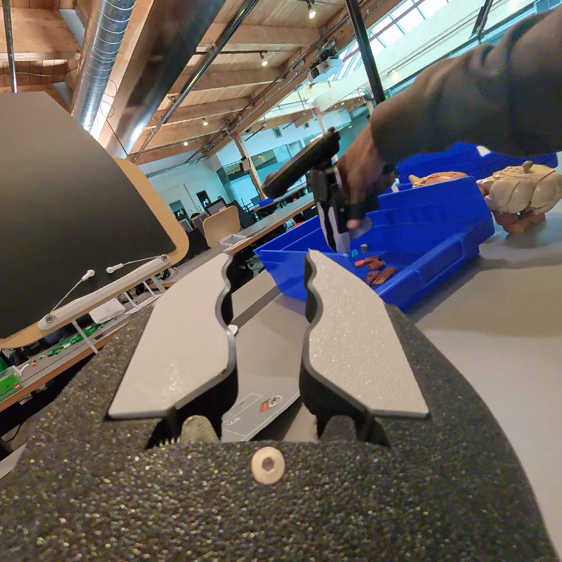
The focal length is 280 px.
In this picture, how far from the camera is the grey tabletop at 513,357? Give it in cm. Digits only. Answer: 22.7
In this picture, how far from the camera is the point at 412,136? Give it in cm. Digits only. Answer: 34.8
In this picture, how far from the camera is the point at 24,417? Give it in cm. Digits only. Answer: 131.5
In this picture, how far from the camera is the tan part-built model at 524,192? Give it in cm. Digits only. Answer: 35.6
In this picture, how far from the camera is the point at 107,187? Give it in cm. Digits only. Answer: 49.7
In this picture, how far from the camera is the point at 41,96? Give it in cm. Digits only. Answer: 52.7
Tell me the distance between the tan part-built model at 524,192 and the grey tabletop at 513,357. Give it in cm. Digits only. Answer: 24.5
